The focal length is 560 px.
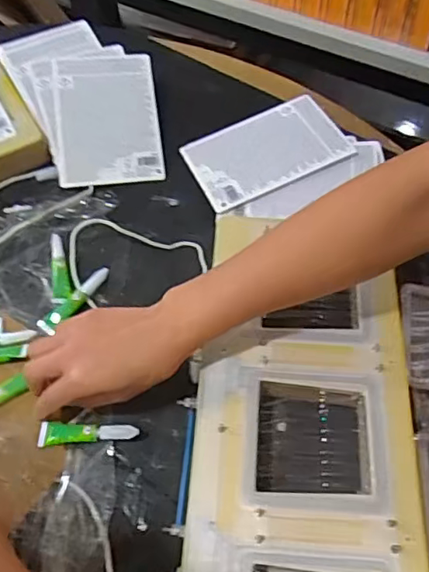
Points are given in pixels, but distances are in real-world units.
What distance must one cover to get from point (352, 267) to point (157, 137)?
1.082 ft

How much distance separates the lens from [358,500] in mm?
417

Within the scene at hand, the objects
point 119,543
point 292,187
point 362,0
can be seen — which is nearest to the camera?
point 119,543

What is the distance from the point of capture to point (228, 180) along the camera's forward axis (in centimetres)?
61.1

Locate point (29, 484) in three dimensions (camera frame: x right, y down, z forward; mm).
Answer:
(-148, 158, 454)

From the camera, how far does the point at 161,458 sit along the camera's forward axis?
1.549 ft

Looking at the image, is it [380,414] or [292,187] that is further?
[292,187]

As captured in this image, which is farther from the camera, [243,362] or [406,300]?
[406,300]

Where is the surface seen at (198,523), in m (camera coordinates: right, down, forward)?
(-0.012, 0.171, 0.411)

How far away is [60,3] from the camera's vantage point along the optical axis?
5.557ft

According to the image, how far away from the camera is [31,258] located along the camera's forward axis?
0.57m

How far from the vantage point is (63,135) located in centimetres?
63.1

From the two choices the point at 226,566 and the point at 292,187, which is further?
the point at 292,187

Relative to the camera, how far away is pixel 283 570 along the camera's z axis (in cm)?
39.6

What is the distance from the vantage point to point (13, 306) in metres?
0.55

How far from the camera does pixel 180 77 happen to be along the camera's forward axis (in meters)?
0.69

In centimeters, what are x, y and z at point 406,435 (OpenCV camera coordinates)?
(15.2, 11.8, 44.7)

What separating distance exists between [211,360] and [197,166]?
25.3 cm

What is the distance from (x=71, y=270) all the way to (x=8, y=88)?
0.26 meters

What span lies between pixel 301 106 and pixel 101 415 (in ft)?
1.36

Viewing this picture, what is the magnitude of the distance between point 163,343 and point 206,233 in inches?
7.44

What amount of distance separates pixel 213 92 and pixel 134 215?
210 mm

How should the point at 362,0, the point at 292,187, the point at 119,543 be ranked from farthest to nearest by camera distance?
the point at 362,0 > the point at 292,187 > the point at 119,543
